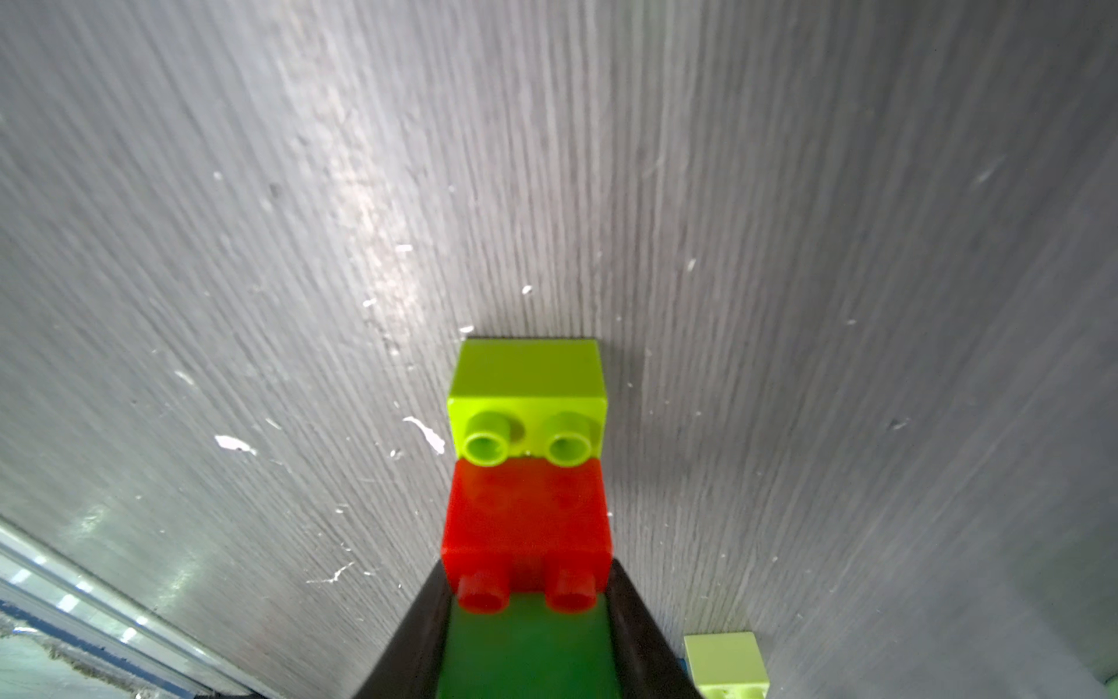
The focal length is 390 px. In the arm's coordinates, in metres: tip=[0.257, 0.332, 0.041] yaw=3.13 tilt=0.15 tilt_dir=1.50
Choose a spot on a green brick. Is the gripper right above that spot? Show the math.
Green brick: pixel (526, 655)
Going straight down, the gripper lands at: (542, 470)
Gap right in the picture ≈ -0.003 m
Gap up in the picture ≈ 0.015 m, after correcting for the viewing angle (in raw pixels, the point is below the landing spot)
Picture right, in the arm's axes = (cos(yaw), sin(yaw)) = (cos(3.13), sin(3.13)) = (-1.000, 0.012)
Picture up, in the arm's axes = (-sin(yaw), cos(yaw)) = (-0.012, -1.000)
Move = gap right × picture right + gap up × picture up = -0.003 × (-1.000, 0.012) + 0.015 × (-0.012, -1.000) = (0.003, -0.015) m
Target = tip + move = (0.257, 0.332) + (0.003, -0.015) = (0.260, 0.317) m
Length of the move = √(0.003² + (-0.015)²) = 0.015 m
Lined up (within 0.02 m)? 0.015 < 0.02, so yes
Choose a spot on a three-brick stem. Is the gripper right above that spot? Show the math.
Three-brick stem: pixel (526, 515)
Going straight down, the gripper lands at: (542, 470)
Gap right in the picture ≈ -0.003 m
Gap up in the picture ≈ 0.029 m, after correcting for the viewing angle (in raw pixels, the point is below the landing spot)
Picture right, in the arm's axes = (cos(yaw), sin(yaw)) = (cos(3.13), sin(3.13)) = (-1.000, 0.012)
Picture up, in the arm's axes = (-sin(yaw), cos(yaw)) = (-0.012, -1.000)
Move = gap right × picture right + gap up × picture up = -0.003 × (-1.000, 0.012) + 0.029 × (-0.012, -1.000) = (0.003, -0.029) m
Target = tip + move = (0.257, 0.332) + (0.003, -0.029) = (0.260, 0.303) m
Length of the move = √(0.003² + (-0.029)²) = 0.029 m
Lined up (within 0.02 m)? 0.029 ≥ 0.02, so no
